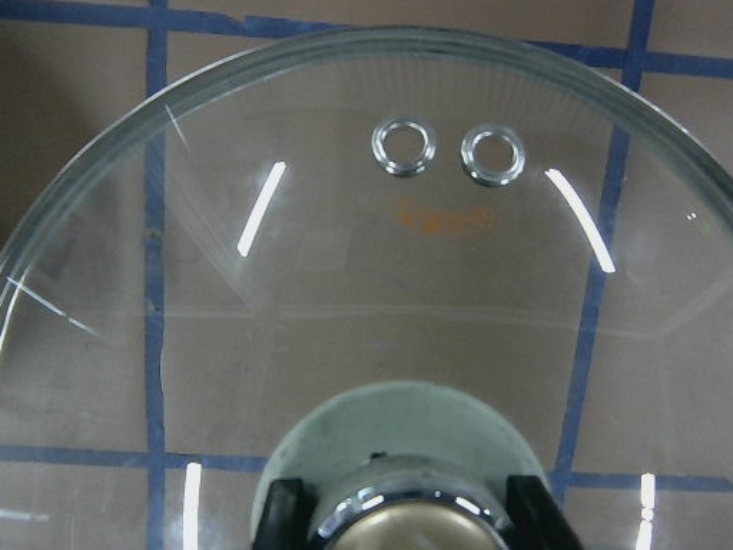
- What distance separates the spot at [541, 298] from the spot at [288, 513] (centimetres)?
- It comes to 23.4 centimetres.
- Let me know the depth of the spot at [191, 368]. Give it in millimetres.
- The depth is 343 millimetres.
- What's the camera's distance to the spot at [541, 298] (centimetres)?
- Roughly 34.2 centimetres.
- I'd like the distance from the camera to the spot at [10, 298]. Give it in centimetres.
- Roughly 17.5 centimetres.
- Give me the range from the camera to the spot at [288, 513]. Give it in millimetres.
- I'd estimate 137 millimetres.
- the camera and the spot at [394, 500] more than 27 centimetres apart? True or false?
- false
